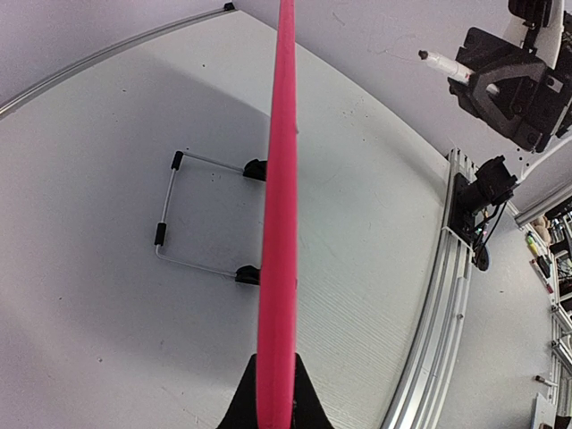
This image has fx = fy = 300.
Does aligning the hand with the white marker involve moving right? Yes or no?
yes
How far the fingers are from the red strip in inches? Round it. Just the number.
2
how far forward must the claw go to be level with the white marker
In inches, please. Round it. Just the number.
3
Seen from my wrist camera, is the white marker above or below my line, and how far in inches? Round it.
4 up
